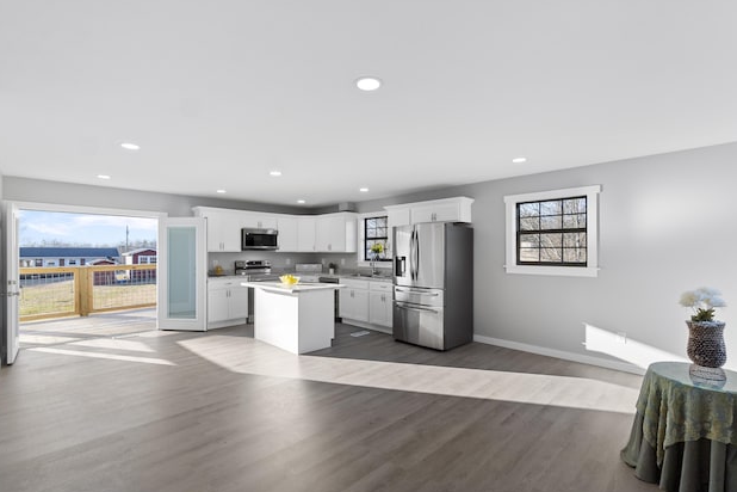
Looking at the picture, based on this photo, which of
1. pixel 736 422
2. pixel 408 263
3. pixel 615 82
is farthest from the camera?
pixel 408 263

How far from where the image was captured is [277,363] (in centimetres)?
448

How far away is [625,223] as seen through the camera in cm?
419

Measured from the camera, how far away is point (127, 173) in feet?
16.2

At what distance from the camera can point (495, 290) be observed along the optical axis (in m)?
5.33

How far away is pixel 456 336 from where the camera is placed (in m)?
5.24

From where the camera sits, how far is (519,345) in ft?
16.7

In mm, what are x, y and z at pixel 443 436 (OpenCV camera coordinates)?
(553, 1411, 2745)

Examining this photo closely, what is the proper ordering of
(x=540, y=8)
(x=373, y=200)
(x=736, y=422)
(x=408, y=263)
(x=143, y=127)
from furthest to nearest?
(x=373, y=200), (x=408, y=263), (x=143, y=127), (x=736, y=422), (x=540, y=8)

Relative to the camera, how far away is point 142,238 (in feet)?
30.6

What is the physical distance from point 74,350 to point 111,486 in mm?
3879

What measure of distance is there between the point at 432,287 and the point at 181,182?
158 inches

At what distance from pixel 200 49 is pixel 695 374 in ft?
11.1

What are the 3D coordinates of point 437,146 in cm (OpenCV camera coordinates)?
(68, -99, 369)

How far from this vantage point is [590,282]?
4454mm

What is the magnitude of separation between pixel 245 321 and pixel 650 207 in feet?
21.3

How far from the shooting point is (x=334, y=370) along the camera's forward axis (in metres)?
4.23

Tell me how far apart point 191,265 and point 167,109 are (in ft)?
14.6

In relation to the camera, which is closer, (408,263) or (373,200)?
(408,263)

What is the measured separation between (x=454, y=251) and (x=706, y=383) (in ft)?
10.7

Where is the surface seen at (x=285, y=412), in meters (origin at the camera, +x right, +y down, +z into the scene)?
(-0.70, 1.40, 3.12)

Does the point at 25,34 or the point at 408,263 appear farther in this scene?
the point at 408,263
